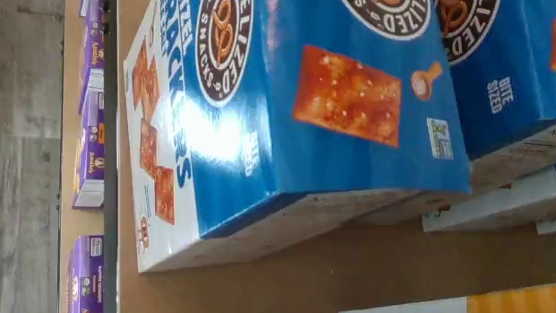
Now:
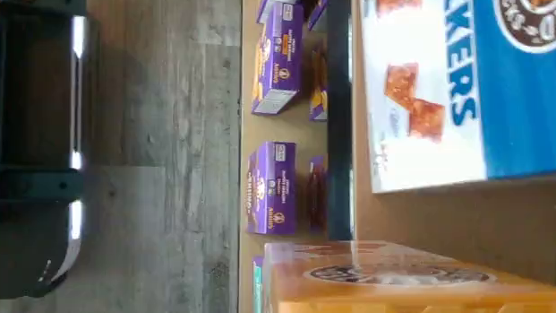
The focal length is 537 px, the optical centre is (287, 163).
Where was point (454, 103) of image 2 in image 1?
[178, 166]
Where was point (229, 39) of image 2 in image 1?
[49, 131]
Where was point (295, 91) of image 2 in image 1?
hidden
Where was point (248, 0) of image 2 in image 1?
[68, 93]
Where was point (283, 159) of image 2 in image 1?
[99, 253]
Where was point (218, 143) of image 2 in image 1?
[34, 242]
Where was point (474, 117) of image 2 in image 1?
[189, 176]
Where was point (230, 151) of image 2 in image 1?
[49, 251]
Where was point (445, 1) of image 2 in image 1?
[168, 68]
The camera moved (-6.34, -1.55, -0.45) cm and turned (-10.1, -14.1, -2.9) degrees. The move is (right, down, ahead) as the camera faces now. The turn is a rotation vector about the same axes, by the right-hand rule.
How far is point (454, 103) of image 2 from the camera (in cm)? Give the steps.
In image 1: (178, 166)
Lens distortion: small
With the camera's turn undone = (178, 166) rotated by (10.1, 14.1, 2.9) degrees = (314, 69)
Disparity in x = 314 - 454 = -140 px
Pixels from centre = 314 - 287 = 27 px
Depth = (focal length · move right - pixels from centre · move ahead) / disparity = (537 · (-6.34) - 27 · (-0.45)) / (-140) = (-3404.58 - (-12.15)) / (-140) = -3392.43 / (-140) = 24.2 cm
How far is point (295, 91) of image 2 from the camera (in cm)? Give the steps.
In image 1: hidden, so can't triangulate
Estimated depth ≈ 82.8 cm
